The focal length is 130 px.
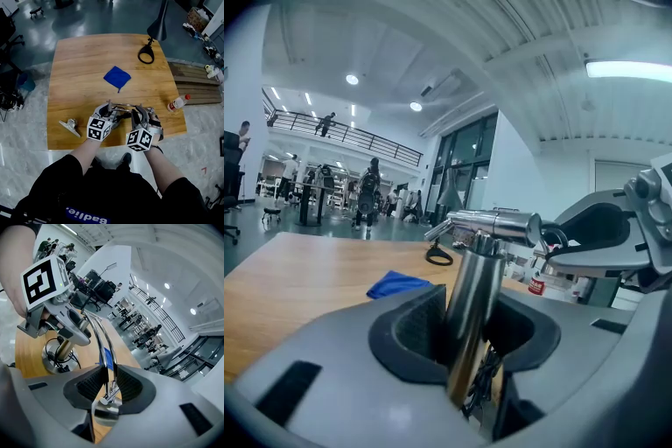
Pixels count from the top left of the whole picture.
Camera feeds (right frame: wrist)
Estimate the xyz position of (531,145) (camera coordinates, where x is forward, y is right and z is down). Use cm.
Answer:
(204.2, 160.1, -154.6)

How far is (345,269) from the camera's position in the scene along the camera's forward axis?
15.43 inches

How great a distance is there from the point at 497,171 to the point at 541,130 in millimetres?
1374

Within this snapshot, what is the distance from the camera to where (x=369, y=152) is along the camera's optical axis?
14.834 ft

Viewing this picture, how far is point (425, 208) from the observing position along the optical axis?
18.343 ft

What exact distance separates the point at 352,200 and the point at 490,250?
535.1 centimetres

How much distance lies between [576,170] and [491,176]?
6.309 ft

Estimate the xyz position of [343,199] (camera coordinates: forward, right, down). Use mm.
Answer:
(4321, -3953, -880)

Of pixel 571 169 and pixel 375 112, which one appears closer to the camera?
pixel 571 169

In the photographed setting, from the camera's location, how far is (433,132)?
16.672 feet

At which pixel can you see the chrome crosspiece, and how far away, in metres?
[493,226], 0.066 metres

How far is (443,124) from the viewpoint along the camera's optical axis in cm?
450.4

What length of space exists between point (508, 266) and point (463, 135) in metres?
4.674

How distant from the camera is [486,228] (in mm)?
70

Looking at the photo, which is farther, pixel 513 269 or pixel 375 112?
pixel 375 112

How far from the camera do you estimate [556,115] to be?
4.350ft

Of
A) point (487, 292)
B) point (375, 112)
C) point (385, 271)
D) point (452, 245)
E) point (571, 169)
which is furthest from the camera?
point (375, 112)

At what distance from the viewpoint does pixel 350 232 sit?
237.1 cm
